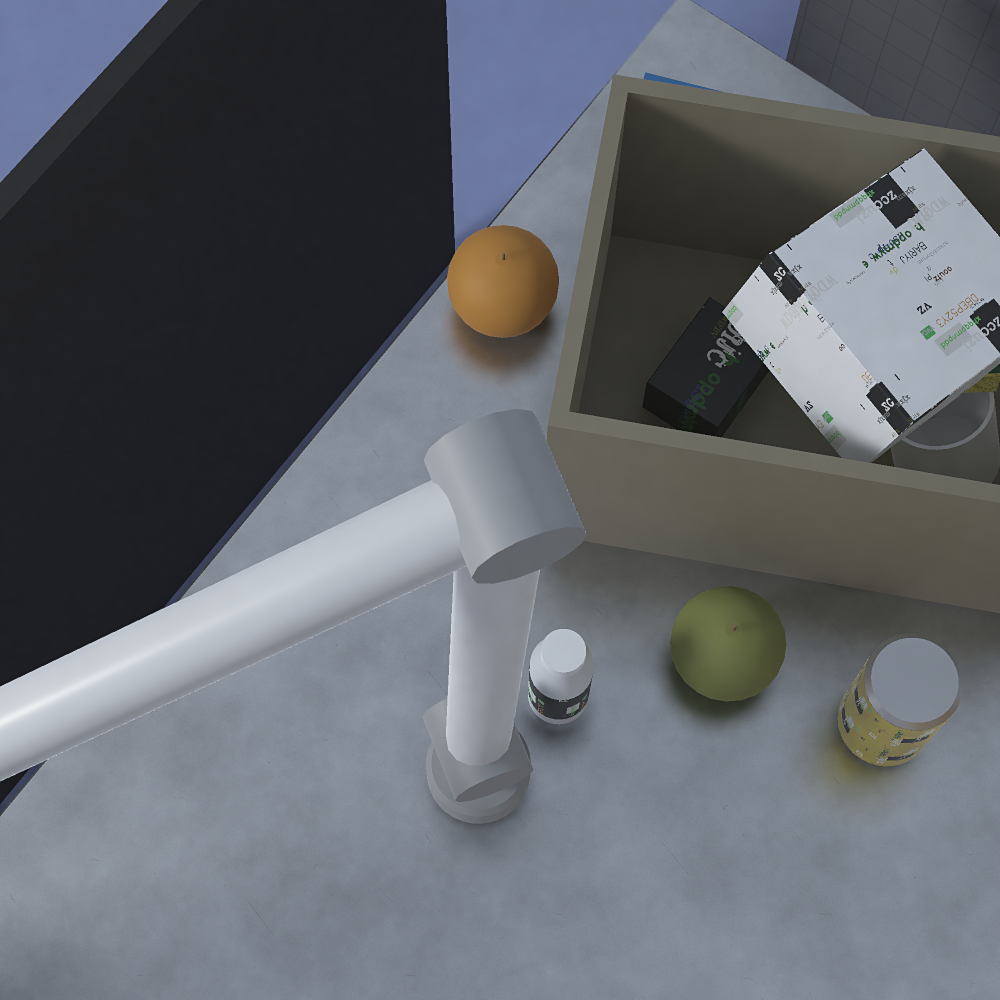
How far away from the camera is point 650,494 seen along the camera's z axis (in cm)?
145.1

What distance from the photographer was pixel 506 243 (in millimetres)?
1566

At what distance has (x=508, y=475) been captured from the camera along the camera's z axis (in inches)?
37.16

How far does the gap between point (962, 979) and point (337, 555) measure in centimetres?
69.9

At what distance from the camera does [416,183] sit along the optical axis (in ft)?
7.45

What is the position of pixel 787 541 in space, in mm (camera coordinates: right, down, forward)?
(201, 29, 1490)

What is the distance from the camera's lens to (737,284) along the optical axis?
5.367ft

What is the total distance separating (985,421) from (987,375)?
0.106 feet

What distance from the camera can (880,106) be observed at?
221.8cm

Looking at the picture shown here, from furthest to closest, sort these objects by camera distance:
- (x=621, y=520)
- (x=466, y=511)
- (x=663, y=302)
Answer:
1. (x=663, y=302)
2. (x=621, y=520)
3. (x=466, y=511)

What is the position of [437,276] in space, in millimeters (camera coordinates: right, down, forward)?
(-74, -266, 2539)

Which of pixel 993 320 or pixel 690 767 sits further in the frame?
pixel 690 767

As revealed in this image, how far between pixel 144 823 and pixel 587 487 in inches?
15.43

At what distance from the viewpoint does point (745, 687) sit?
1479 millimetres

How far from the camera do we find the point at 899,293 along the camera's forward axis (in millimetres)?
1378

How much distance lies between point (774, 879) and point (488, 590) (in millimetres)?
544

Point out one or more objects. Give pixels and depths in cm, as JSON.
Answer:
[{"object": "bottle", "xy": [560, 677], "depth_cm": 142.9}]
